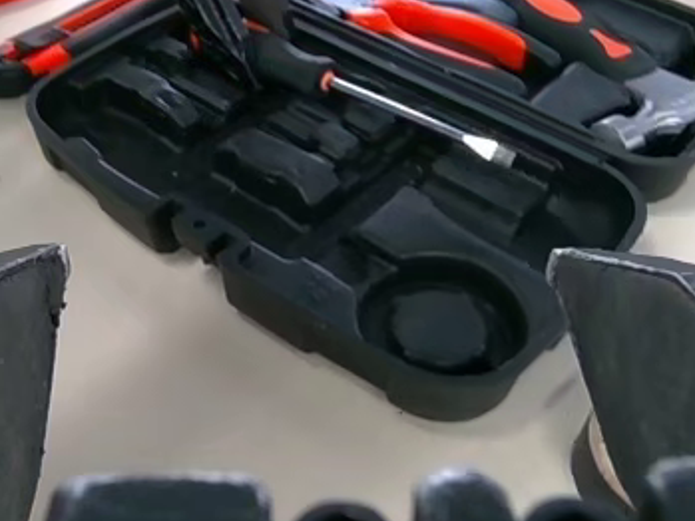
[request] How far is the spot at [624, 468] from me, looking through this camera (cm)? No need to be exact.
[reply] Around 9 centimetres.
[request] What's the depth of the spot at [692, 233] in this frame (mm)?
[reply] About 326 millimetres.
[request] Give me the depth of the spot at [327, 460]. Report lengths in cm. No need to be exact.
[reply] That's 25 centimetres.
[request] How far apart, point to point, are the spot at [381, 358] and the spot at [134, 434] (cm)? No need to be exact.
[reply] Estimated: 8 centimetres.
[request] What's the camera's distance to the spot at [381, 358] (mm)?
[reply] Maybe 252 millimetres.
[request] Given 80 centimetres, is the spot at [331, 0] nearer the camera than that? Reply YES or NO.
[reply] YES
